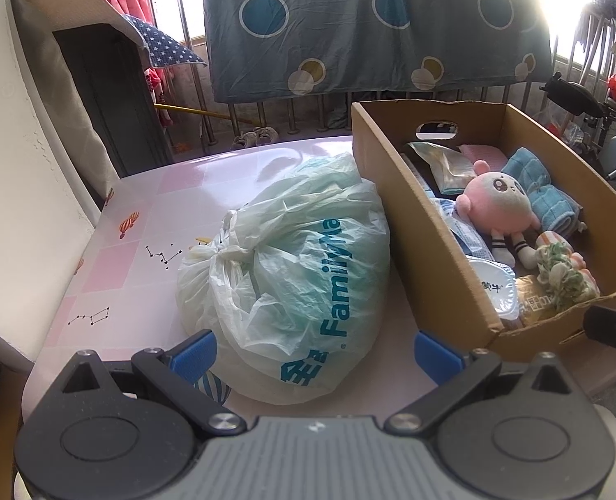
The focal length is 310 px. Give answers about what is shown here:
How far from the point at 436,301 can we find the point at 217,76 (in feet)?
4.689

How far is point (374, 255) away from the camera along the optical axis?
0.267 meters

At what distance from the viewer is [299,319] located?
8.92 inches

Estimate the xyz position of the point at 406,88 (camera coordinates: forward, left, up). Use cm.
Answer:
(129.7, -47.5, 79.8)

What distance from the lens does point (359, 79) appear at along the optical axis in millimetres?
1285

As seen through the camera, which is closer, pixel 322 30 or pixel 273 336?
pixel 273 336

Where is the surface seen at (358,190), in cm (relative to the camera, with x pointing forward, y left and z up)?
(30.5, -5.1, 6.1)

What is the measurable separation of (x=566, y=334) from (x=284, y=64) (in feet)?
4.715

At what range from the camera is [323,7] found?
1.029 meters

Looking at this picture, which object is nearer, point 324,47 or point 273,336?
point 273,336

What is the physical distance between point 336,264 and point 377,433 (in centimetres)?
19.5

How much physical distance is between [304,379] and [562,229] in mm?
367

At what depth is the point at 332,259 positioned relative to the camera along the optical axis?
24.9 centimetres

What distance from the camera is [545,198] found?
0.322m

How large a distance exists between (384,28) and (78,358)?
150.6cm

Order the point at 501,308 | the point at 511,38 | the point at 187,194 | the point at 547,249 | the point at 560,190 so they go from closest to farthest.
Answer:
the point at 501,308, the point at 547,249, the point at 560,190, the point at 187,194, the point at 511,38

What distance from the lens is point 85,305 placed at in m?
0.361

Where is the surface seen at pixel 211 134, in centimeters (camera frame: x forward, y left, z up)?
(150.7, 51.9, 62.2)

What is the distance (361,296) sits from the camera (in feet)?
0.814

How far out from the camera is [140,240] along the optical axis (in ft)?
1.447

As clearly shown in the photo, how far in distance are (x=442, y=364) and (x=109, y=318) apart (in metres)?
0.396

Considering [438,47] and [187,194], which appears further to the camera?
[438,47]

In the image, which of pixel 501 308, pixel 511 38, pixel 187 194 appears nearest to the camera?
pixel 501 308
